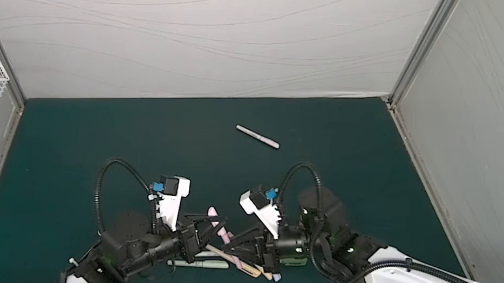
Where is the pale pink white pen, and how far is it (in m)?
(259, 136), 1.150 m
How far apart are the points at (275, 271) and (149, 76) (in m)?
0.711
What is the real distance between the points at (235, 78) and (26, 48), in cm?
61.6
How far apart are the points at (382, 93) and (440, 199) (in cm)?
37.3
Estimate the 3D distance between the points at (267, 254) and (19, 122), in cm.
87.3
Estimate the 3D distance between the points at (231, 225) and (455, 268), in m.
0.580
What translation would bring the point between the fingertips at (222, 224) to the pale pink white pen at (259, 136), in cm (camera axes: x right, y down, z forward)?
13.6, -16.6, 40.8
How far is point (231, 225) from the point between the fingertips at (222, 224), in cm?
1.7
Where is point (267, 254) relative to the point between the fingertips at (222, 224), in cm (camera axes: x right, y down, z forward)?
7.4, 3.8, -6.1
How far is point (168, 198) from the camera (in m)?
0.689
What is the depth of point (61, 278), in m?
0.577
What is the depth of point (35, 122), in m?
1.199
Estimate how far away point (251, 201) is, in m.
0.698
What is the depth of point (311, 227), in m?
0.660
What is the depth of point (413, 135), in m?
1.216
